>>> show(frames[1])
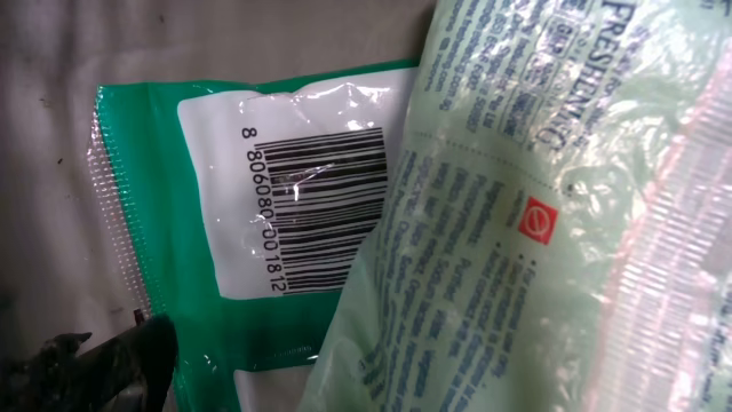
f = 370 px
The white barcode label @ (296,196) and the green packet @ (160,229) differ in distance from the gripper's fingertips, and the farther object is the green packet.
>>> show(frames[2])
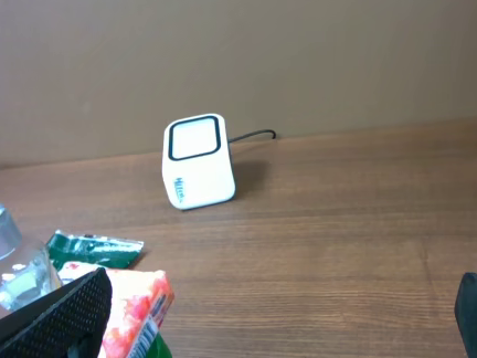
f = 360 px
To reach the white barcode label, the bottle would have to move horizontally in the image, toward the right.
